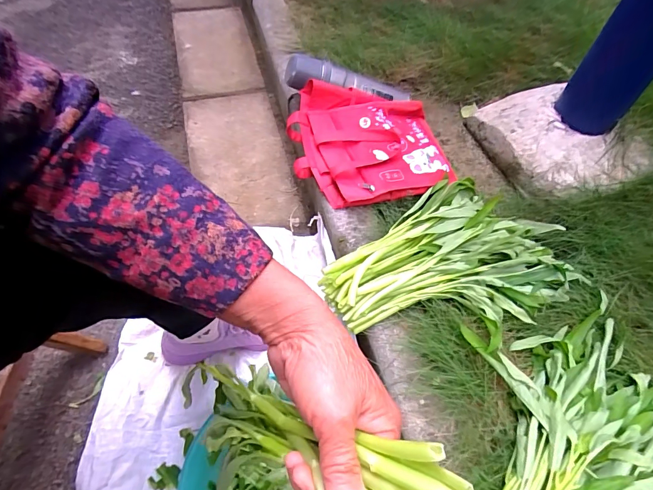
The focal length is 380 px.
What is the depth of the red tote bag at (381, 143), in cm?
74.8
